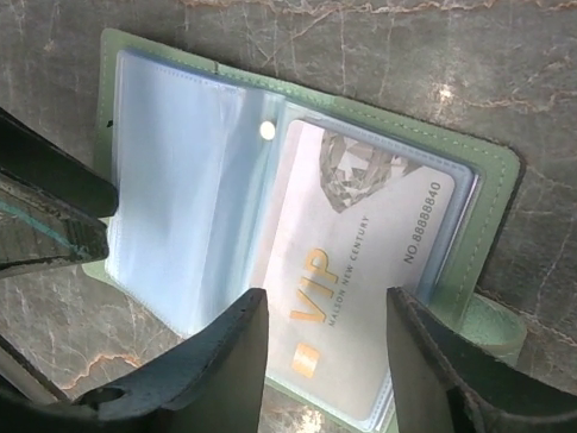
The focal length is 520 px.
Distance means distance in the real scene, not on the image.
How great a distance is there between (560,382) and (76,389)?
0.735ft

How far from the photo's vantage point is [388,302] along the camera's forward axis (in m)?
0.136

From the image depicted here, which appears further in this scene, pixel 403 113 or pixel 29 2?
pixel 29 2

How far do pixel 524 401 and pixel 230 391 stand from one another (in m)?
0.049

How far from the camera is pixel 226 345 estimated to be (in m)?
0.099

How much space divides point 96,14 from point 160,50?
0.134 ft

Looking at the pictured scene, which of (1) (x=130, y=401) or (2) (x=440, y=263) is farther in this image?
(2) (x=440, y=263)

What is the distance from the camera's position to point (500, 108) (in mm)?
134

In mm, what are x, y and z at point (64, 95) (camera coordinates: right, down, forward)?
(-96, -52, 232)

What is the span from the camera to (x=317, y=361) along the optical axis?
16.8cm

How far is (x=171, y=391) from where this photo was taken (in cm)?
7.7

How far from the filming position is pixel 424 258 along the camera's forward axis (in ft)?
0.470

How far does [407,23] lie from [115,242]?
0.462ft

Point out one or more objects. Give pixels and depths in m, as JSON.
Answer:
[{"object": "whitish card", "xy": [355, 251], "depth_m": 0.154}]

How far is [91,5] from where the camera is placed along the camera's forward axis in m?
0.215

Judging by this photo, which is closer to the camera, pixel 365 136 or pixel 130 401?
pixel 130 401

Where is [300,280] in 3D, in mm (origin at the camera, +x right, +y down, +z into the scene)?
(4, 21, 166)

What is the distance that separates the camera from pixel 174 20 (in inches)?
7.57
